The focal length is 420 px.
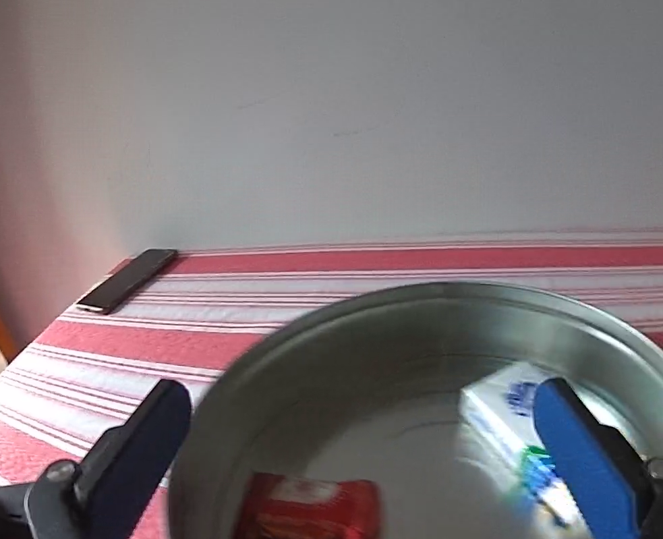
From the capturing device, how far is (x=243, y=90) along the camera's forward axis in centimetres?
44.6

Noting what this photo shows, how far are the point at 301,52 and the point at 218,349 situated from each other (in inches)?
12.75

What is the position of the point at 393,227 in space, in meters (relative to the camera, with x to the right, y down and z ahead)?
(0.074, -0.050, 0.492)

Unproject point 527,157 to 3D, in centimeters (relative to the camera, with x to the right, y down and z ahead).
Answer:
(22.1, -12.8, 41.9)

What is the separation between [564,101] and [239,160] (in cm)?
39.0

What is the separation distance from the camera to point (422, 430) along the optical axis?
0.23m

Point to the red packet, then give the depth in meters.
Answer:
(307,519), 0.163 meters

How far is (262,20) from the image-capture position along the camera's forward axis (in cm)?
40.3

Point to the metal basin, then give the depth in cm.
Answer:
(508, 305), 25.4 cm

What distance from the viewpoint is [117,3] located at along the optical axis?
412 mm

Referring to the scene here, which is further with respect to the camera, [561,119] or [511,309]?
[561,119]

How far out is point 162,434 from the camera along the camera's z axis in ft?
0.30

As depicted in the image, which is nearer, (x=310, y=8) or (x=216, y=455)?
(x=216, y=455)

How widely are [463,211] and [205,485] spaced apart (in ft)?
1.31

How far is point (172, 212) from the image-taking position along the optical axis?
0.54 metres

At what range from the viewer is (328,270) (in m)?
0.45

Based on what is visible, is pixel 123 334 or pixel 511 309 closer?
pixel 511 309

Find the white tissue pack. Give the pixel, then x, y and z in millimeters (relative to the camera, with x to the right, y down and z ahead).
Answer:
(498, 412), at (88, 77, 199)

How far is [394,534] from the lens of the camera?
17.3cm

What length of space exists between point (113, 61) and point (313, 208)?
1.141 feet
